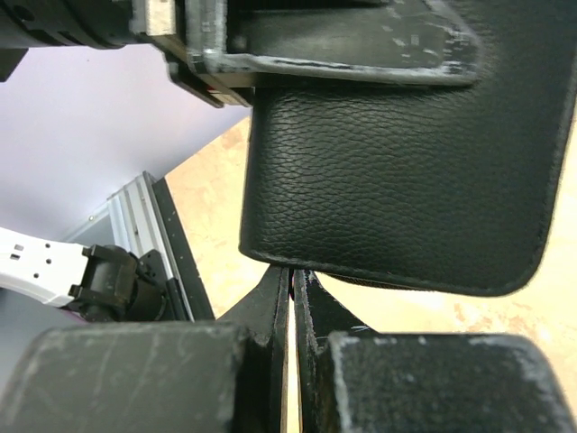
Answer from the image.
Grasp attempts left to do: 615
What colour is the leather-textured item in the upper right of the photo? The leather-textured item is black.
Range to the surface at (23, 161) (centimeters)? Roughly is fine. 58
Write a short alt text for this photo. A robot's wrist camera looks past its dark gripper fingers at a black, leather-textured item above a mottled tan surface, with part of a white and black robot arm at the left.
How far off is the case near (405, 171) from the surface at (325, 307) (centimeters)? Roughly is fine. 5
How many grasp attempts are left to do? There are 615 grasp attempts left to do.
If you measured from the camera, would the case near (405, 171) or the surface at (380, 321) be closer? case near (405, 171)
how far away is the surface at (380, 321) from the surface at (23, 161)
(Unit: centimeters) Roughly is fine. 62
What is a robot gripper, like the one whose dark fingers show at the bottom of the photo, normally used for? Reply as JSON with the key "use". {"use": "grasping and holding objects"}
